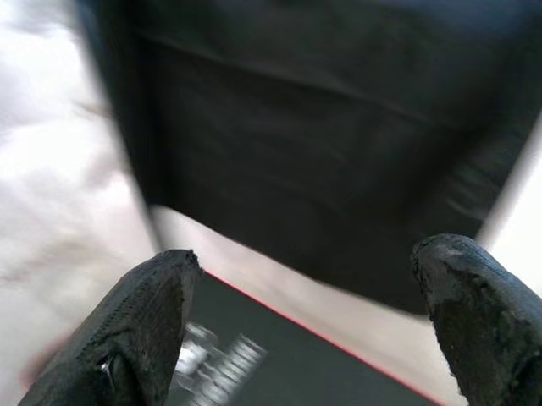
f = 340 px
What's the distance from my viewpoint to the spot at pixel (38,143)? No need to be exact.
About 51 cm
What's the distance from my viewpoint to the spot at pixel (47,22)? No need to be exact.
About 49 cm
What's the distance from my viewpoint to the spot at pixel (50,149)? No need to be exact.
About 53 cm
